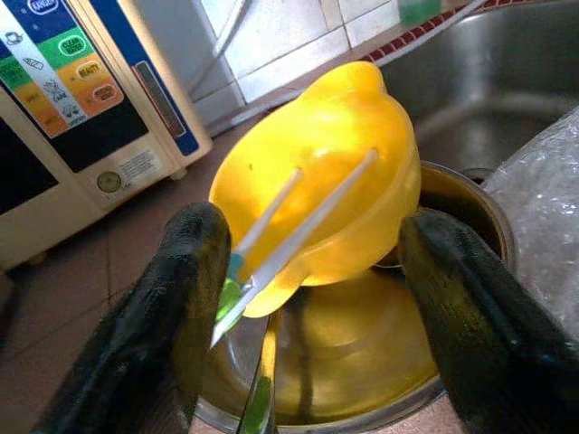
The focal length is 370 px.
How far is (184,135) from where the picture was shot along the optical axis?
343 mm

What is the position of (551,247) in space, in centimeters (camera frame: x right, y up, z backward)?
(9.3, -1.1, -13.0)

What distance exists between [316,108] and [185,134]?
0.550 ft

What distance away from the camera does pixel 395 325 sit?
163mm

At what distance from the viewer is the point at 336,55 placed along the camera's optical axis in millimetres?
563

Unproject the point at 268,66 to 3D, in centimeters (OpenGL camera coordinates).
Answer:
(-3.4, 21.4, -52.0)

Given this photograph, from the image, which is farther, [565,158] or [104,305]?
[104,305]

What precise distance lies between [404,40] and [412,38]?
15mm

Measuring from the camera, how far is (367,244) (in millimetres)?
153

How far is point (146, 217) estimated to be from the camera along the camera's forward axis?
0.344 meters

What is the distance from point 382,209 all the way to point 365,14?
0.525 metres

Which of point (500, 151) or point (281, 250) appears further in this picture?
point (500, 151)

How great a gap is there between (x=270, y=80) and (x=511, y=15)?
1.115 ft

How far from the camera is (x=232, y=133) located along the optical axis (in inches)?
17.58

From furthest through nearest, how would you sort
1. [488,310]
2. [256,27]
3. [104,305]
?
[256,27] → [104,305] → [488,310]

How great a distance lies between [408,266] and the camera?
0.095 meters

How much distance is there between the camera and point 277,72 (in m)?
0.529

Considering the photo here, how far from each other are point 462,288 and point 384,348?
0.328 ft

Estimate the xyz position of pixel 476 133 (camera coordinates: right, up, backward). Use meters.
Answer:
(0.276, 0.125, -0.546)

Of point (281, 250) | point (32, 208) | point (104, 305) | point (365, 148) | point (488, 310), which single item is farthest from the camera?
point (32, 208)

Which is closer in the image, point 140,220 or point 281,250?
point 281,250

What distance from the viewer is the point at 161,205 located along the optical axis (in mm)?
351

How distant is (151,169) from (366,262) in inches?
9.72
